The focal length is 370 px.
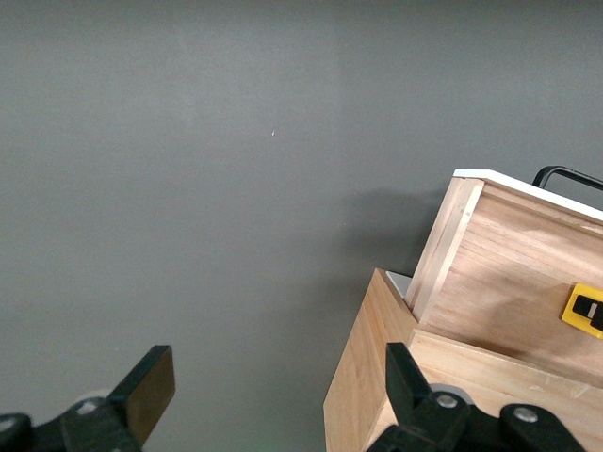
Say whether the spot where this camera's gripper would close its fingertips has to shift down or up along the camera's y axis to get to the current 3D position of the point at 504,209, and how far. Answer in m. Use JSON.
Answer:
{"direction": "up", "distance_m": 0.086}

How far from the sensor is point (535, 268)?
1.428 feet

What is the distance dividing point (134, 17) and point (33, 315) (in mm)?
481

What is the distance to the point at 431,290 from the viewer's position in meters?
0.389

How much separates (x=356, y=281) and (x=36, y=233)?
1.622 feet

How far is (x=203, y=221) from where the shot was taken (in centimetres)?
54.6

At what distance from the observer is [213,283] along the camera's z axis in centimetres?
56.7

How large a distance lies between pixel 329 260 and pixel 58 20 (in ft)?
1.633

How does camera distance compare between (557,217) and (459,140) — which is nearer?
(557,217)

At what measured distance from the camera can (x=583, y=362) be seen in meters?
0.459

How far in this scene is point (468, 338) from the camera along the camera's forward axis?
17.88 inches

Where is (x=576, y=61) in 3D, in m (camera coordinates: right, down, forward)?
(0.370, -0.230, 0.494)

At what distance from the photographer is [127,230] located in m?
0.549

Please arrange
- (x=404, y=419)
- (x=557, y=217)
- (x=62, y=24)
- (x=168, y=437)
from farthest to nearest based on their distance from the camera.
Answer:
(x=168, y=437)
(x=62, y=24)
(x=557, y=217)
(x=404, y=419)

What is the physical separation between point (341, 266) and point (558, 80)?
15.71 inches

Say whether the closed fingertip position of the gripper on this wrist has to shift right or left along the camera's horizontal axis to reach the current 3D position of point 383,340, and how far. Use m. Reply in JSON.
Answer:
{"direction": "right", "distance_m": 0.105}

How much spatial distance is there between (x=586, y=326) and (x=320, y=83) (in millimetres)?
440

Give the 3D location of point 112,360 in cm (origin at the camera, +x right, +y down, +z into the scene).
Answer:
(-31.6, 21.5, 59.7)

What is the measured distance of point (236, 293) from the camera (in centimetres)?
57.0

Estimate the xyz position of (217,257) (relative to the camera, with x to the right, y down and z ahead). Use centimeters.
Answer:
(-13.3, 4.2, 55.8)

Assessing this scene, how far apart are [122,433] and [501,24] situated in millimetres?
598

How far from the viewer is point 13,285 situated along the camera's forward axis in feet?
1.869

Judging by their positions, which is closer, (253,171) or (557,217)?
(557,217)

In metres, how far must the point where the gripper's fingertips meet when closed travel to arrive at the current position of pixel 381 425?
0.274

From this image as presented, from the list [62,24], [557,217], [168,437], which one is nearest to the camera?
[557,217]

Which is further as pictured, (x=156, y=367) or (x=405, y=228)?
(x=405, y=228)

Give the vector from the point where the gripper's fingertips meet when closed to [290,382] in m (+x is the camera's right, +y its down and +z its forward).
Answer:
(-0.013, 0.191, 0.440)
